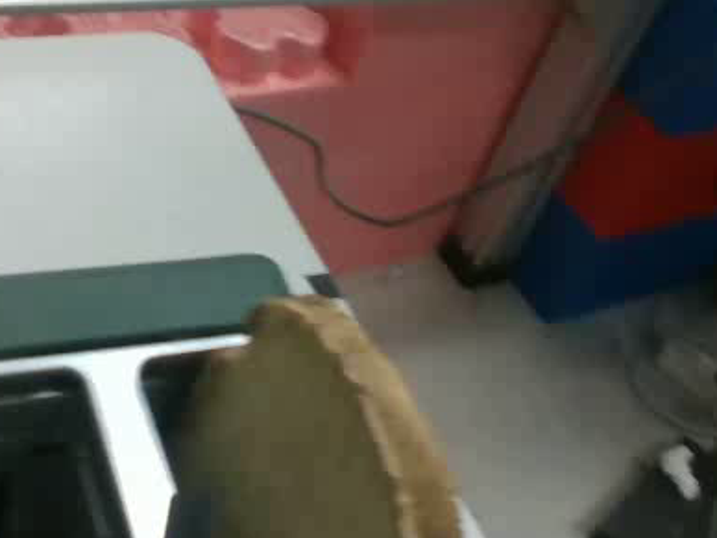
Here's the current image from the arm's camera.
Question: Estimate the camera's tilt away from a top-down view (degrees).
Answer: 48

